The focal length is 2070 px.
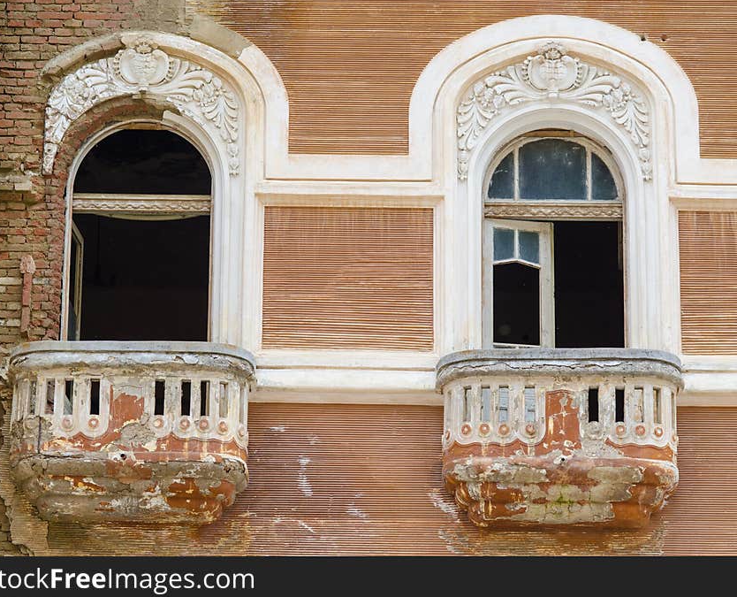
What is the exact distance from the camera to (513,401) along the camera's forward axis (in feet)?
51.6

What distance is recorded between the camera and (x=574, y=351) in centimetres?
1575

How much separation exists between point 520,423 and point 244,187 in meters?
3.11

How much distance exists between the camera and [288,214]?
16.9 meters

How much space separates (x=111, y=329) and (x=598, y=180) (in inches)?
247

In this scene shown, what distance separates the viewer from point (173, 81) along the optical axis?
56.4 feet

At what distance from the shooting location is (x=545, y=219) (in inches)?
677

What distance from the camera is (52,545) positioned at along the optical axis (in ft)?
52.4

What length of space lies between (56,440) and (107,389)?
1.78 feet

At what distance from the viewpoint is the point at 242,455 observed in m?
15.9

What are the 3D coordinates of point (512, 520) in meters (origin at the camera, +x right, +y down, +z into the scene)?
(1.11, 1.70, 15.87)

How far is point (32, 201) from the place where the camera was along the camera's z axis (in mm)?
16822

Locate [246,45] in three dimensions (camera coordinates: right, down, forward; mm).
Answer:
(-1024, -2114, 17283)

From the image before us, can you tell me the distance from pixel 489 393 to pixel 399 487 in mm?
1088

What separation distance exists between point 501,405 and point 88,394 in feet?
10.4

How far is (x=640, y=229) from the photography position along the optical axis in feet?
55.3

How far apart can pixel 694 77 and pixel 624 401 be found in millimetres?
3092

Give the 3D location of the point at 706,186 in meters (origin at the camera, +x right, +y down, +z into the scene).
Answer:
(2.77, -0.92, 16.95)
